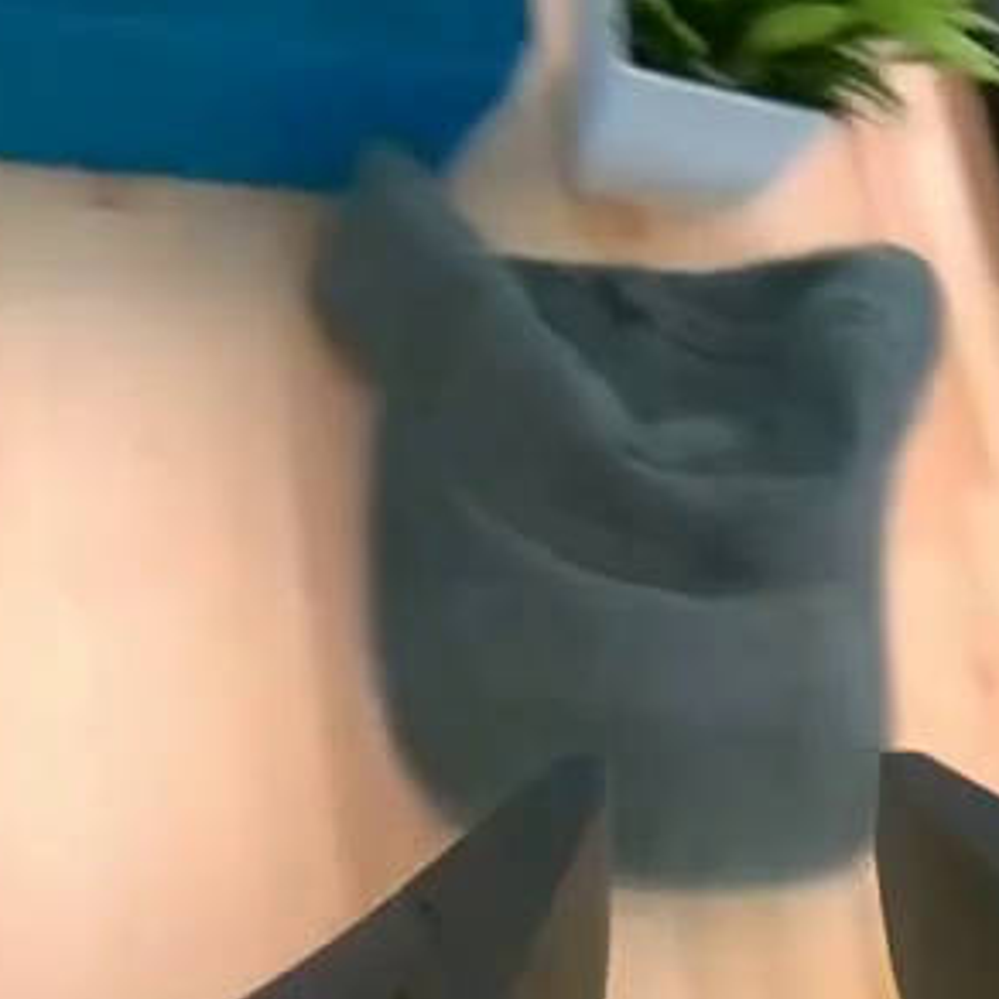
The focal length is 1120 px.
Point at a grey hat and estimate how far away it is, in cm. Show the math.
Pixel: (672, 668)
Edges: (373, 498), (879, 564)
Apparent size = √((879 − 373)² + (564 − 498)²) = 510 px
Real size ≈ 13.1 cm
Depth = focal length × real size / apparent size = 1120 × 13.1 / 510 = 28.8 cm
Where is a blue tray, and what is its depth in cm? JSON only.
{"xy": [200, 83], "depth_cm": 26.1}
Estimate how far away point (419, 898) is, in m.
0.072
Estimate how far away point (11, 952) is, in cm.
24.8
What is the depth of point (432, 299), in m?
0.274
